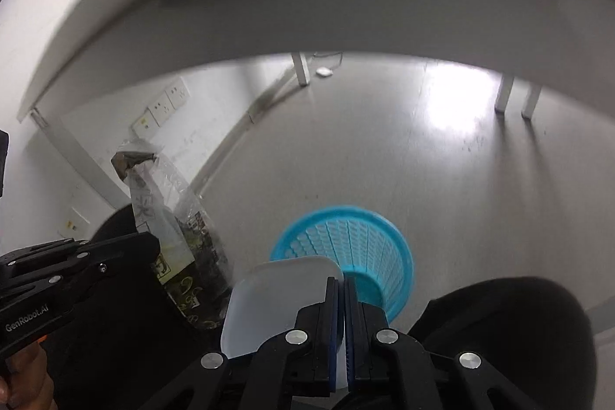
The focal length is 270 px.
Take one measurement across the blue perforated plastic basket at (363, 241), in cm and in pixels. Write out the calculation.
Physical size ≈ 25.9 cm
Opposite edges: (295, 221), (412, 283)
Size in pixels = sqrt((412 - 295)^2 + (283 - 221)^2) = 132 px
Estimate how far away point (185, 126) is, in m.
0.805
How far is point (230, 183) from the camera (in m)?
0.974
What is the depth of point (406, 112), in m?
1.081
